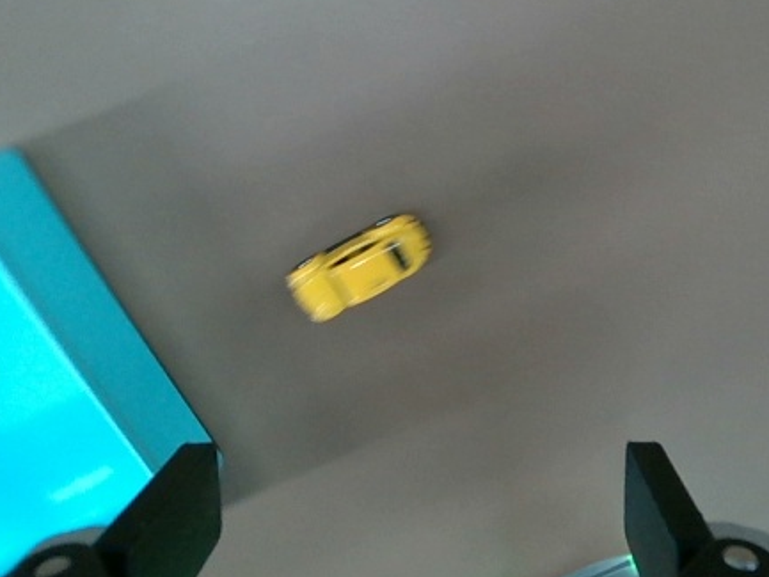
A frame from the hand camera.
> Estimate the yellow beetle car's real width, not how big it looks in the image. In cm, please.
4.7
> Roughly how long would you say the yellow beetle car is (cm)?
11.3
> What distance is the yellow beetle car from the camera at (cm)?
49.9
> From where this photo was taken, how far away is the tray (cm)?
49.5
